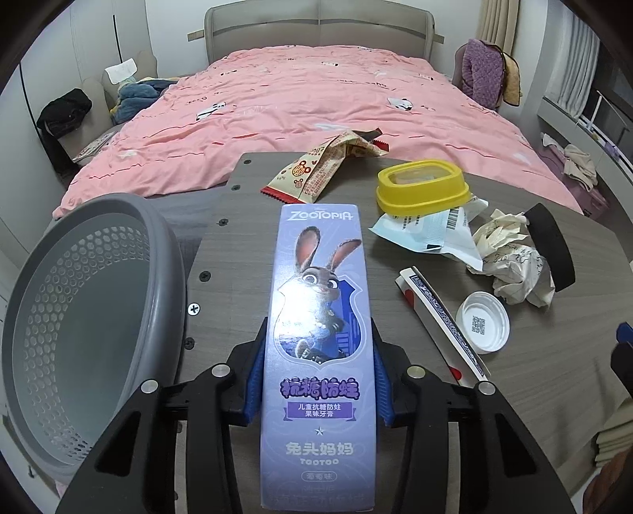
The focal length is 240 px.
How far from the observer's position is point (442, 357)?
122mm

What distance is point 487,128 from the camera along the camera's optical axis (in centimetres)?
56.4

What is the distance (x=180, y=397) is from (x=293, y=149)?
41.4 cm

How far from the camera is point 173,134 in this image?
0.492 meters

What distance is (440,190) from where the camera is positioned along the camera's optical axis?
0.447 feet

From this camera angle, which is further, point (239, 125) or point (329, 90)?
point (329, 90)

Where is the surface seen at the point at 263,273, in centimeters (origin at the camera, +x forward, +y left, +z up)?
(15.2, 3.4, -0.2)

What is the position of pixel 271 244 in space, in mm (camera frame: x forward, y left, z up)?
(164, 32, 17)

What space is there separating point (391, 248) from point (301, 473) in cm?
14.4

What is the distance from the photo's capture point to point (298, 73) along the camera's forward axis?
751 millimetres

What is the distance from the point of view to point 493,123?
0.615 metres

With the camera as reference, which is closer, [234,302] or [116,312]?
[234,302]

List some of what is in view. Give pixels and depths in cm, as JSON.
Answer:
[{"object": "desk", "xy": [237, 245], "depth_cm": 16.3}, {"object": "purple toothpaste box", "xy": [319, 336], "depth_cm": 9.4}]

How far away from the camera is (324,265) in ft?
0.366

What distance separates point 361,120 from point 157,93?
4.126ft

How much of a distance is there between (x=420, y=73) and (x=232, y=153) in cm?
142.2

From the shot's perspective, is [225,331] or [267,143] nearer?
[225,331]

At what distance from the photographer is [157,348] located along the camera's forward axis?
102 millimetres
